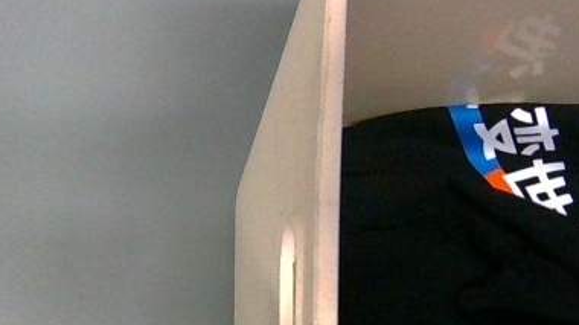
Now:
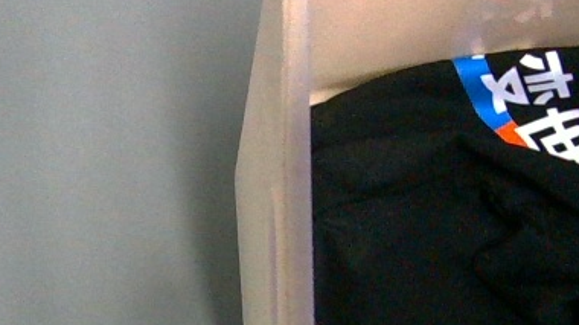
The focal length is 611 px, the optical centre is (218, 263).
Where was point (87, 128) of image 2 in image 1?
[58, 72]
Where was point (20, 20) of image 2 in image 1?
out of view
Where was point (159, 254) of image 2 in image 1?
[144, 228]
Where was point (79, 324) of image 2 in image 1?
[47, 311]
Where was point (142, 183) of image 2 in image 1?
[125, 142]
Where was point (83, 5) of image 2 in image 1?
out of view
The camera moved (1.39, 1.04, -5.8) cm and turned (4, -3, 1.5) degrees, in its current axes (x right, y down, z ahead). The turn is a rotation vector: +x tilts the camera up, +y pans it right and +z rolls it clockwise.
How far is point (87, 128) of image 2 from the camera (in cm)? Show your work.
Same point in image 1: (58, 72)
Lens distortion: small
Corrected for the turn = (58, 72) rotated by (-4, 3, -1.5) degrees = (90, 124)
Shift in y = 124 - 128 = -4 px, too small to triangulate
Estimated depth ≈ 37.1 cm
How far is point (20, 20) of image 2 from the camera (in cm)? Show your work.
Same point in image 1: out of view, so can't triangulate
Estimated depth ≈ 38.2 cm
